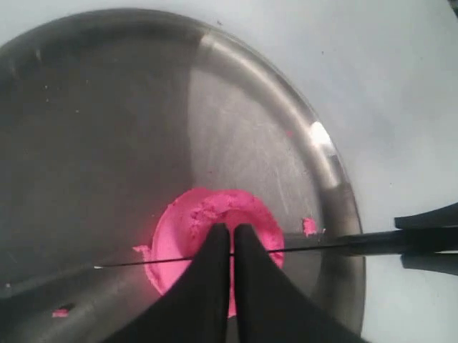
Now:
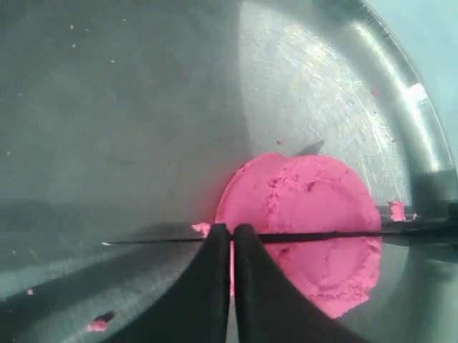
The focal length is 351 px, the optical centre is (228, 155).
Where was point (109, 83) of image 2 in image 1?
[74, 130]
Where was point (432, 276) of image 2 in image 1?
[337, 279]
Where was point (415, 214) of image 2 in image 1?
[323, 228]
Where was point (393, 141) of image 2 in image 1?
[305, 170]
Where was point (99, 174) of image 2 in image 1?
[65, 199]
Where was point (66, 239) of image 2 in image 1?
[39, 247]
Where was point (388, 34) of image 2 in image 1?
[295, 91]
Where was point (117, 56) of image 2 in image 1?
[81, 110]
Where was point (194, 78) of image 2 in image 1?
[142, 126]
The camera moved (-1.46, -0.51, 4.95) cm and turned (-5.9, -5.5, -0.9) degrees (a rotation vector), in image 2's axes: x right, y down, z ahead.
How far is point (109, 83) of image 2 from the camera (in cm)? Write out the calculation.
Same point in image 1: (74, 130)
Lens distortion: small
With the camera's turn undone = (74, 130) rotated by (5.9, 5.5, 0.9) degrees = (112, 93)
Shift in y = 93 - 83 = 10 px
Pixels from centre = 93 - 155 = -62 px
Depth = (focal length * move down - pixels from centre * move ahead) / shift = (351 * (-0.51) - (-62) * 4.95) / 10 = (-179.01 - (-306.9)) / 10 = 127.89 / 10 = 12.8 cm
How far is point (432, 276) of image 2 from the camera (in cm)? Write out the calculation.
Same point in image 1: (337, 279)
Lens distortion: small
With the camera's turn undone = (337, 279) rotated by (5.9, 5.5, 0.9) degrees = (369, 245)
Shift in x = 369 - 432 = -63 px
Pixels from centre = 369 - 228 = 141 px
Depth = (focal length * move right - pixels from centre * move ahead) / shift = (351 * (-1.46) - 141 * 4.95) / (-63) = (-512.46 - 697.95) / (-63) = -1210.41 / (-63) = 19.2 cm
